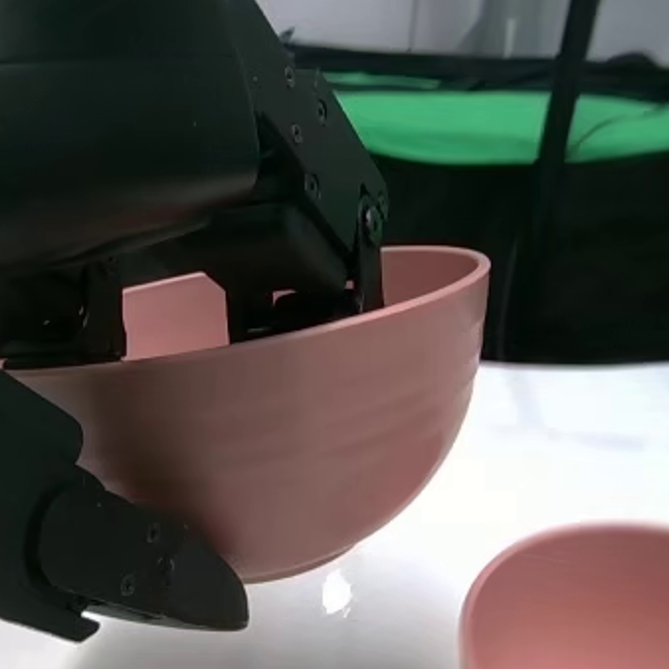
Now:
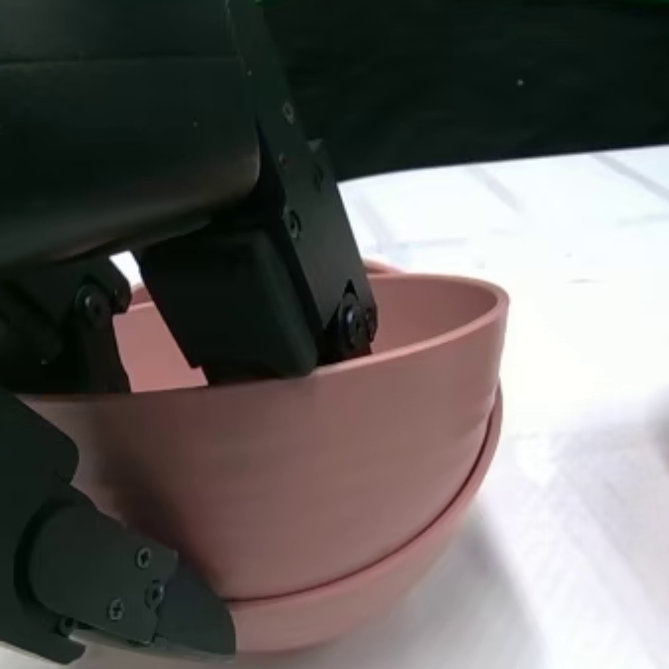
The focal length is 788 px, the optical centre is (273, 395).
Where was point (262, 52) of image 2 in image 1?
on the gripper
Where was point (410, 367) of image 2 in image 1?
moved
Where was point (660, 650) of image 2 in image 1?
out of view
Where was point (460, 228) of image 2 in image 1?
out of view
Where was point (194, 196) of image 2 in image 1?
on the gripper
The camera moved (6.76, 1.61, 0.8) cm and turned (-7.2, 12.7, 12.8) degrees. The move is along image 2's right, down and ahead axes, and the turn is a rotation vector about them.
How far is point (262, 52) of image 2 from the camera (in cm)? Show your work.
Match in image 1: it moves with the camera, so can't triangulate
Estimated depth: about 10.4 cm
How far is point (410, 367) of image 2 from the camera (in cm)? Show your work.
Match in image 1: it moved, so can't triangulate
Estimated depth: about 13.0 cm
